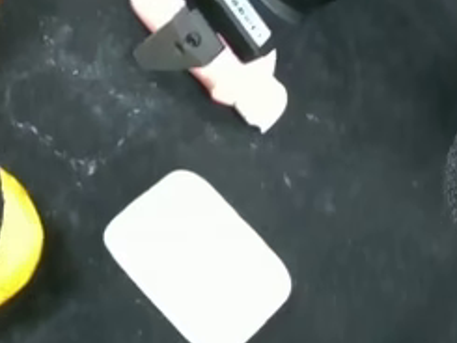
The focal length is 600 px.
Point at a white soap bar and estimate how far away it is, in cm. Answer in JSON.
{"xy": [206, 269], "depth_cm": 29.6}
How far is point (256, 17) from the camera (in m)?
0.28
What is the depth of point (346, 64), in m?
0.39
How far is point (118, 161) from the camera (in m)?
0.32
